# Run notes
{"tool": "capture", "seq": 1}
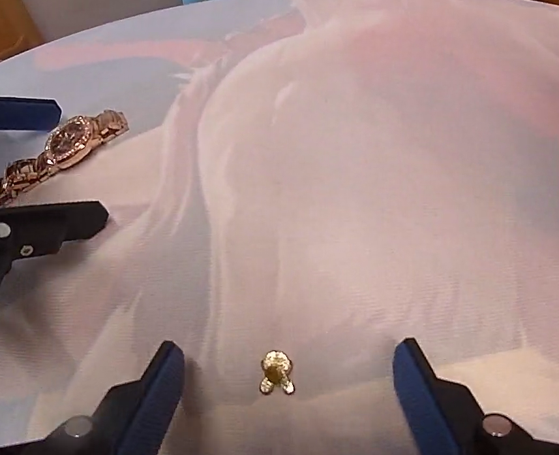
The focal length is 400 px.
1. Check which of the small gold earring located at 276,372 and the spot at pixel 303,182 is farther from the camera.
the spot at pixel 303,182
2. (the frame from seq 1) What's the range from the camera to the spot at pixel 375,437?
10.9 cm
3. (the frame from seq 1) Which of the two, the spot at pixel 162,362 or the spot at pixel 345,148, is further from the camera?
the spot at pixel 345,148
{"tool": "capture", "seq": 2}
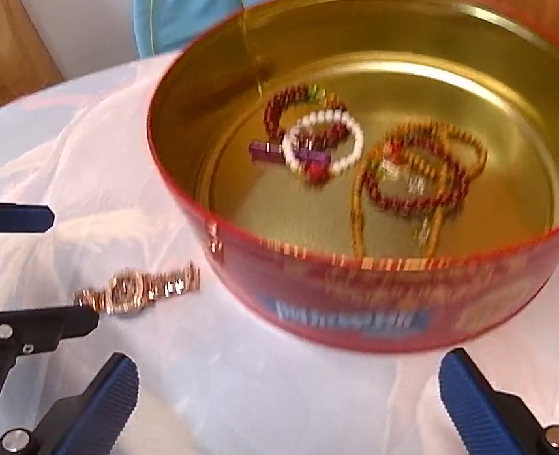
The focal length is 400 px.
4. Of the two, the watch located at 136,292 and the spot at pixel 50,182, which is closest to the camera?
the watch located at 136,292
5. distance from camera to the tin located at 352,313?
15.8 cm
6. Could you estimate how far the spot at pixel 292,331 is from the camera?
20.3 cm
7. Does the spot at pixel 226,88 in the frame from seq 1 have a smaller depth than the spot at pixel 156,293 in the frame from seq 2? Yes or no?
yes
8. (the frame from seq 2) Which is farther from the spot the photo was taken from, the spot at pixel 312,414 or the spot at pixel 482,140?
the spot at pixel 482,140
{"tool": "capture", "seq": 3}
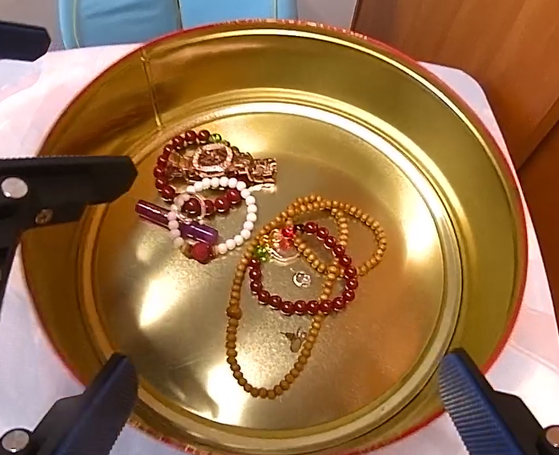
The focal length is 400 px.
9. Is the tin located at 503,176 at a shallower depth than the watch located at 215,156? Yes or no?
yes
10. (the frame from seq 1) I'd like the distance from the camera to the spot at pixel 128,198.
16.4 cm
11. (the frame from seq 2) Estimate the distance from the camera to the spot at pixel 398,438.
16.6 cm
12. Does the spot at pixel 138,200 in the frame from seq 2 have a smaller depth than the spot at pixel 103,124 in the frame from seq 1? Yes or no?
no
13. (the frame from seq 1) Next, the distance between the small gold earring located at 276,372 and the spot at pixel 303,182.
7.4 cm
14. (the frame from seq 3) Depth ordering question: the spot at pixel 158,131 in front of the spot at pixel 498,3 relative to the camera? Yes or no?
yes
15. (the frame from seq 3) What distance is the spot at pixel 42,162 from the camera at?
9.8 cm
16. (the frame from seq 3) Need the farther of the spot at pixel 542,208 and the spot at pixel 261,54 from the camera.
the spot at pixel 542,208
